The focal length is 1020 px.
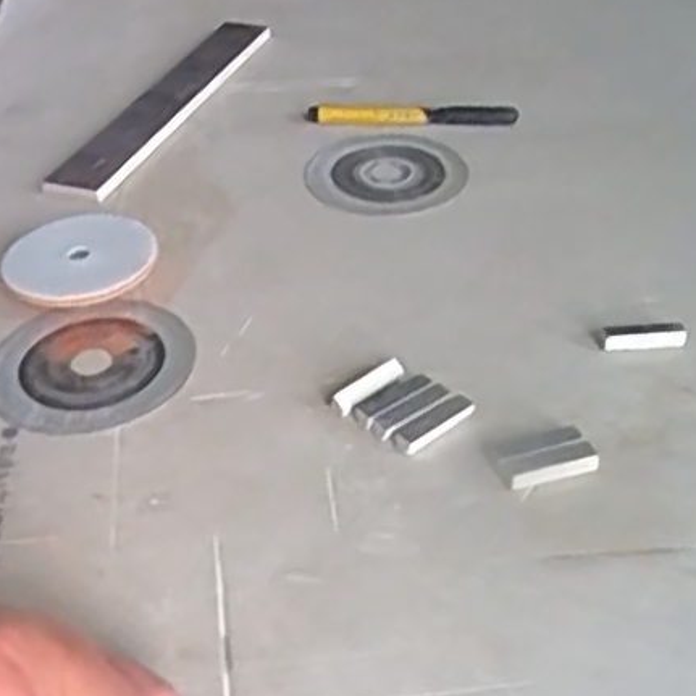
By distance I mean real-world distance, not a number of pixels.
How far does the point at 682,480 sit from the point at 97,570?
0.778 feet

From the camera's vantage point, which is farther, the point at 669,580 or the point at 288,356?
the point at 288,356

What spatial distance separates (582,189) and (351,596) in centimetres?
31.7

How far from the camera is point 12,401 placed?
18.55 inches

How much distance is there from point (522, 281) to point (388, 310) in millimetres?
77

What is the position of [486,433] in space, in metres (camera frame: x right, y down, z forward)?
(0.060, 0.037, 0.442)

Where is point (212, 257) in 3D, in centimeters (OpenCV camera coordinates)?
(-7.5, -5.0, 56.1)

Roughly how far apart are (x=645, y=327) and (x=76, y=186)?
33.4 centimetres

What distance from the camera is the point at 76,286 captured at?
0.520 metres

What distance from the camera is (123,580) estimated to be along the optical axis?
1.272ft

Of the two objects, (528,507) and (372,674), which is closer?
(372,674)

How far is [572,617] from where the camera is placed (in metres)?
0.364

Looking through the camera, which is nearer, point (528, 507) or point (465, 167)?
point (528, 507)

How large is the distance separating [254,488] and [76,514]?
73mm

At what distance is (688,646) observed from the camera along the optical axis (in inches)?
13.94

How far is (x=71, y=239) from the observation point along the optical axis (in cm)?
53.7

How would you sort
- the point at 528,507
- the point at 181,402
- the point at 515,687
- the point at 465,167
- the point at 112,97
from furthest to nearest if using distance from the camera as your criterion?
the point at 112,97, the point at 465,167, the point at 181,402, the point at 528,507, the point at 515,687

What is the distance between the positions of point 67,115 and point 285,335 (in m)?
0.300

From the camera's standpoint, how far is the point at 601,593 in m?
0.372

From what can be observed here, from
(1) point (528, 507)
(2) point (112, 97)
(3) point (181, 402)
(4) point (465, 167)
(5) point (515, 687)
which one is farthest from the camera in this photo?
(2) point (112, 97)

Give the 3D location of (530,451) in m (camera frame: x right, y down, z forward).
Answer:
(0.076, 0.043, 0.421)

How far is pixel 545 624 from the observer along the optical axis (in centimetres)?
36.2

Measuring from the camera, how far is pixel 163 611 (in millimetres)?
377
